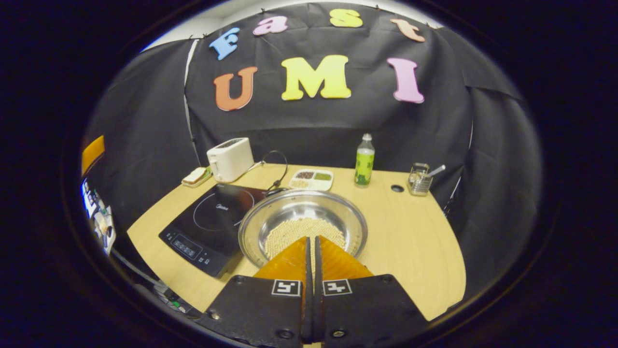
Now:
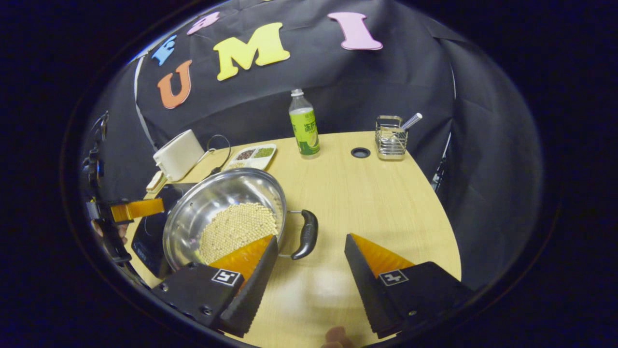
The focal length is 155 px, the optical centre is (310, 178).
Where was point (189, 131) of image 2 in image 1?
[246, 139]
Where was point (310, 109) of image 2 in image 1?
[372, 151]
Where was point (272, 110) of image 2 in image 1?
[325, 141]
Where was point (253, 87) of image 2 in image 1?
[313, 115]
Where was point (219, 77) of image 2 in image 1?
[283, 96]
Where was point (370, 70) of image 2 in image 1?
[409, 121]
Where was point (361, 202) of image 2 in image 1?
[401, 221]
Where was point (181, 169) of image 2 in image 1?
[234, 172]
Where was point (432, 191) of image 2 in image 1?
[443, 218]
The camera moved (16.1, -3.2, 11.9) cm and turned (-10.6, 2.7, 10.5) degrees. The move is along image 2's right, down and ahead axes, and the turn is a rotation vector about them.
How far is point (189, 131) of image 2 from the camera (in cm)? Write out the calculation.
In image 1: (246, 139)
Lens distortion: too large to triangulate
Depth by eye: about 51.0 cm
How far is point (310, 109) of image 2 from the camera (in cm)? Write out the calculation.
In image 1: (372, 151)
Lens distortion: too large to triangulate
Depth by eye: about 34.6 cm
